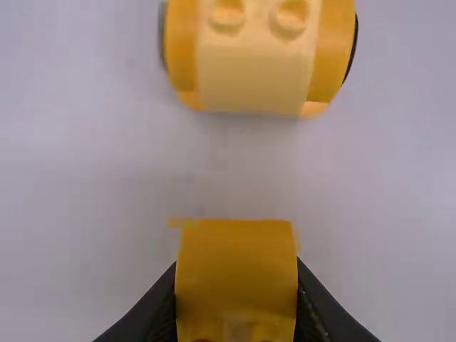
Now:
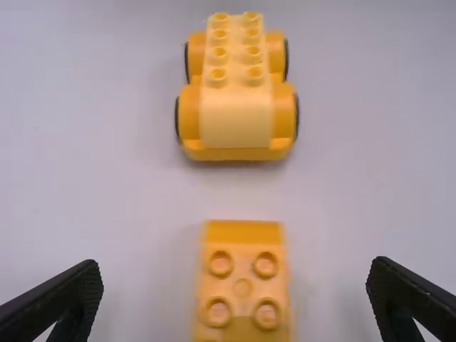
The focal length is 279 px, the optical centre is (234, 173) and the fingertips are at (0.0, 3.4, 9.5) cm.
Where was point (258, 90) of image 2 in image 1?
[296, 42]
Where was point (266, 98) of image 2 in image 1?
[307, 55]
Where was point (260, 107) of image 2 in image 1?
[296, 67]
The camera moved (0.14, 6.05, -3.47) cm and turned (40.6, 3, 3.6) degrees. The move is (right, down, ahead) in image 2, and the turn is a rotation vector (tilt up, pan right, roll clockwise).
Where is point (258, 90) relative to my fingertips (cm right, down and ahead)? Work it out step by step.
In image 1: (296, 42)
Lens distortion: small
Corrected for the turn = (296, 42) rotated by (-40.6, -3, -3.6) degrees = (275, 247)
Disparity in y = 247 - 90 = 157 px
Pixels from centre = 247 - 173 = 74 px
Depth = (focal length * move down - pixels from centre * move ahead) / disparity = (279 * 6.05 - 74 * (-3.47)) / 157 = (1687.95 - (-256.78)) / 157 = 1944.73 / 157 = 12.4 cm
Right of the camera = (x - centre x) * depth / focal length = (258 - 234) * 12.4 / 279 = 1.1 cm
Down from the camera = (y - centre y) * depth / focal length = (90 - 173) * 12.4 / 279 = -3.7 cm
From the fingertips = (right, down, depth) - fingertips = (1.1, -3.7, 12.4) - (0.0, 3.4, 9.5) = (1.1, -7.1, 2.9) cm
Between the fingers? no
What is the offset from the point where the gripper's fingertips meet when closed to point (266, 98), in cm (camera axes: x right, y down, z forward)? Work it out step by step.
In image 1: (307, 55)
Lens distortion: small
Corrected for the turn = (307, 55) rotated by (-40.6, -3, -3.6) degrees = (288, 258)
Disparity in y = 258 - 98 = 160 px
Pixels from centre = 258 - 173 = 85 px
Depth = (focal length * move down - pixels from centre * move ahead) / disparity = (279 * 6.05 - 85 * (-3.47)) / 160 = (1687.95 - (-294.95)) / 160 = 1982.9 / 160 = 12.4 cm
Right of the camera = (x - centre x) * depth / focal length = (266 - 234) * 12.4 / 279 = 1.4 cm
Down from the camera = (y - centre y) * depth / focal length = (98 - 173) * 12.4 / 279 = -3.3 cm
From the fingertips = (right, down, depth) - fingertips = (1.4, -3.3, 12.4) - (0.0, 3.4, 9.5) = (1.4, -6.7, 2.9) cm
Between the fingers? no
